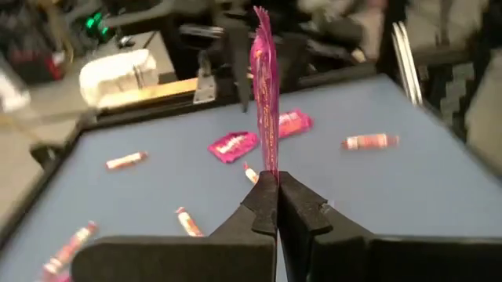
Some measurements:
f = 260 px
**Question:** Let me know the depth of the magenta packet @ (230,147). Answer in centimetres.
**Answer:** Approximately 47.3 centimetres

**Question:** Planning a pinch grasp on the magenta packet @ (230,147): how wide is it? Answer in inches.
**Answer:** Approximately 3.3 inches

